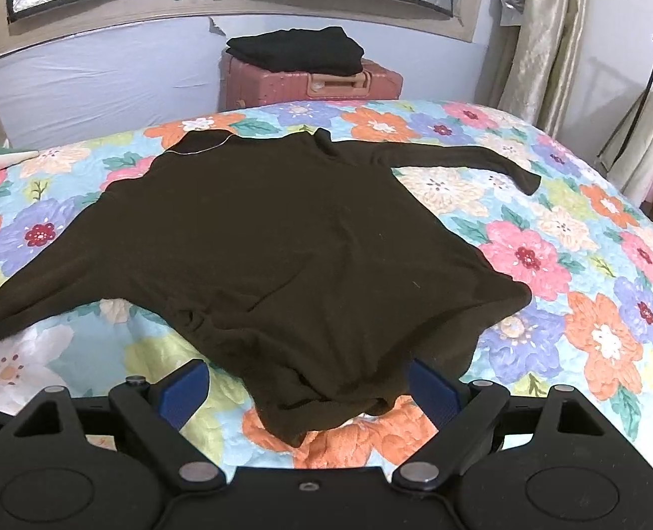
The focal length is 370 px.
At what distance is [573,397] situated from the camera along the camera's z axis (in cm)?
7.8

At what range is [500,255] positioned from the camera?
478mm

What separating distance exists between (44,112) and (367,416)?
3.526 feet

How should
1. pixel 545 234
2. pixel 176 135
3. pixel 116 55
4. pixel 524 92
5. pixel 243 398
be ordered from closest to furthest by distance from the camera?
1. pixel 243 398
2. pixel 545 234
3. pixel 176 135
4. pixel 116 55
5. pixel 524 92

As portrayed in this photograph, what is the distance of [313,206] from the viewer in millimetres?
489

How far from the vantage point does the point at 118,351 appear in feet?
1.022

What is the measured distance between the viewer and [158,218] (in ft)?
1.429

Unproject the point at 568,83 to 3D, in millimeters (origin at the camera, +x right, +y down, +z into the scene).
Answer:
(1019, -767, 1181)

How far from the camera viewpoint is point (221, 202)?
47.6 centimetres

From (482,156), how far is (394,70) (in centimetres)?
73.7

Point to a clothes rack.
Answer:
(649, 88)

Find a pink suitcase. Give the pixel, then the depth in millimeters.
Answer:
(310, 78), 793 millimeters

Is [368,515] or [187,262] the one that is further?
[187,262]

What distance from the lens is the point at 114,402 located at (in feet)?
0.250

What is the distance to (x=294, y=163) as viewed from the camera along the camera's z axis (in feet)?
1.848

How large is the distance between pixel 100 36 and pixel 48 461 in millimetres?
1057

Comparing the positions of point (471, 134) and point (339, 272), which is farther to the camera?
point (471, 134)

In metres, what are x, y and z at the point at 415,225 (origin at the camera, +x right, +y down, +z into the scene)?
(0.116, -0.051, 0.474)

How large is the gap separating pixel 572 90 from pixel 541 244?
131.0 cm
